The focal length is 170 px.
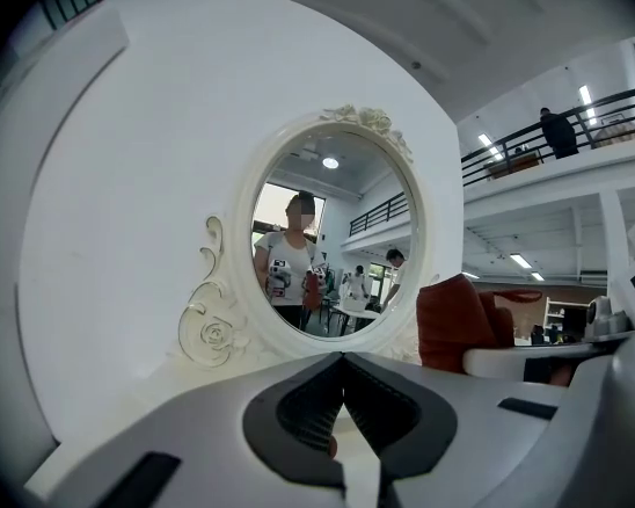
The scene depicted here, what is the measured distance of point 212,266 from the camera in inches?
12.64

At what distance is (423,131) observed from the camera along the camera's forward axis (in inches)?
20.85

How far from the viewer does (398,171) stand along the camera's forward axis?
479 mm

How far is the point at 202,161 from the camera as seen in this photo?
1.070 feet

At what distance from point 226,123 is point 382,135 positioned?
407 millimetres

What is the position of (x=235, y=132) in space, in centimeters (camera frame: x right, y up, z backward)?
(-19.0, 27.4, -34.6)

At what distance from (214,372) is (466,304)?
0.44 meters

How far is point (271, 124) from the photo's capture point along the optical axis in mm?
366

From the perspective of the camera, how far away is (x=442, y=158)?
553 millimetres

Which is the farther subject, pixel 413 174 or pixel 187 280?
pixel 413 174

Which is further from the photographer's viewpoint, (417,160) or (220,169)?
(417,160)

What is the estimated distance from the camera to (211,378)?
0.953ft

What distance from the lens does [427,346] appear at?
133 mm

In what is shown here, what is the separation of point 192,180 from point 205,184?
32 millimetres

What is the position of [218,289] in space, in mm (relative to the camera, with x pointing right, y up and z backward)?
(-194, -66, -319)

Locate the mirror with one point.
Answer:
(321, 245)

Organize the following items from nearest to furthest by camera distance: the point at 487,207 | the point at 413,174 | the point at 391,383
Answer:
the point at 391,383 → the point at 413,174 → the point at 487,207

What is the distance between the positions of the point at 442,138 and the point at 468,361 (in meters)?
0.88
